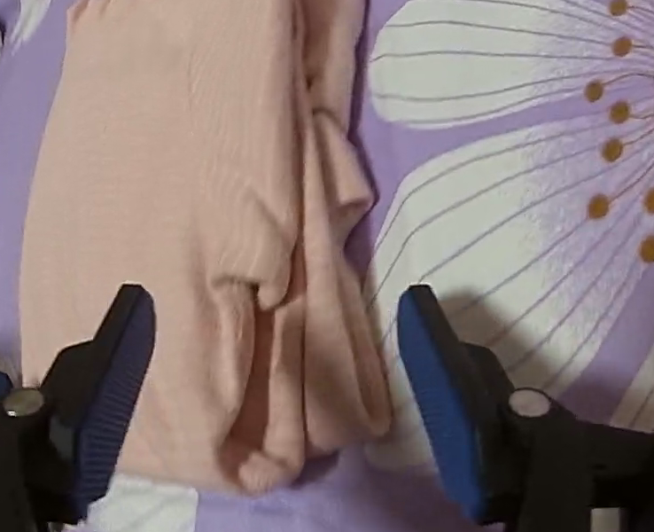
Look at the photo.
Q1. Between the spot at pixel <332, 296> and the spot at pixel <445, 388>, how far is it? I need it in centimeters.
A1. 6.0

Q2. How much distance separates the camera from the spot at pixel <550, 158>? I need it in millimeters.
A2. 131

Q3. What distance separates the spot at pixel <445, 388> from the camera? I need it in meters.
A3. 0.092

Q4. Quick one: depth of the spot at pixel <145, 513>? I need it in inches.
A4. 7.2

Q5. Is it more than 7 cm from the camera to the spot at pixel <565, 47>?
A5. Yes

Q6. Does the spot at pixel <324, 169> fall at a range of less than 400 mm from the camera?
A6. Yes

